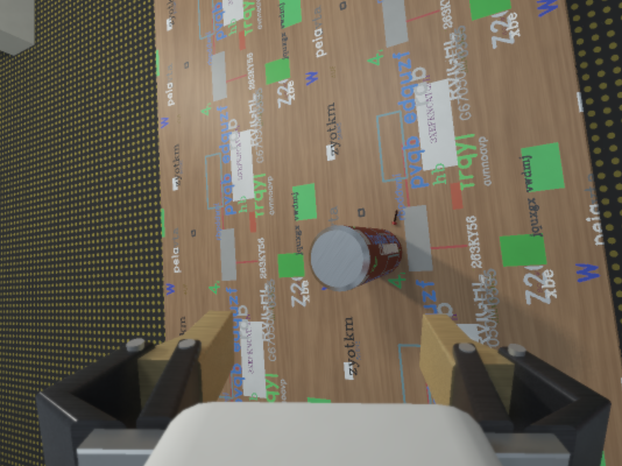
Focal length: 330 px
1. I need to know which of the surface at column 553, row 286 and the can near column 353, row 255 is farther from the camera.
surface at column 553, row 286
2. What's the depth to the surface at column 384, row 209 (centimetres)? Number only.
38.1
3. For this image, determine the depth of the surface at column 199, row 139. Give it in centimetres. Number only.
51.2
